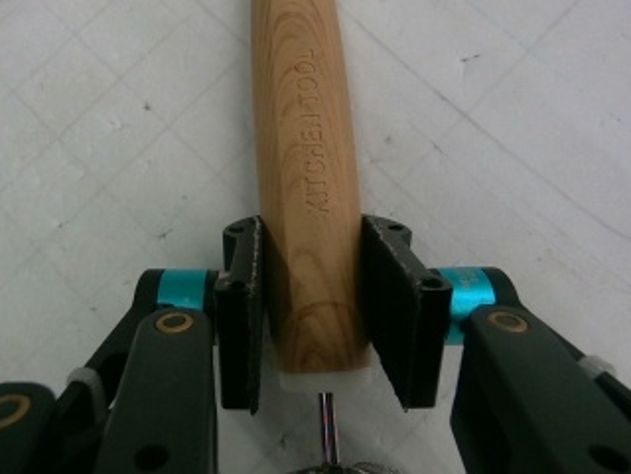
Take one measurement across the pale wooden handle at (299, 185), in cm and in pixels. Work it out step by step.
Physical span ≈ 2.0 cm
Edge pixels: (261, 188), (356, 182)
Span in the image = √((356 - 261)² + (188 - 182)²) = 95 px
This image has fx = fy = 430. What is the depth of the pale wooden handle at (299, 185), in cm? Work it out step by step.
Distance = focal length · physical span / span in the image = 430 · 2.0 / 95 = 9.1 cm
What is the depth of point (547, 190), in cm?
10.6
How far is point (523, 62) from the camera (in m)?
0.11
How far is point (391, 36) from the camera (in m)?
0.11
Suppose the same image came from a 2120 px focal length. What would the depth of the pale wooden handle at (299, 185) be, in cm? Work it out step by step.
Distance = focal length · physical span / span in the image = 2120 · 2.0 / 95 = 44.6 cm
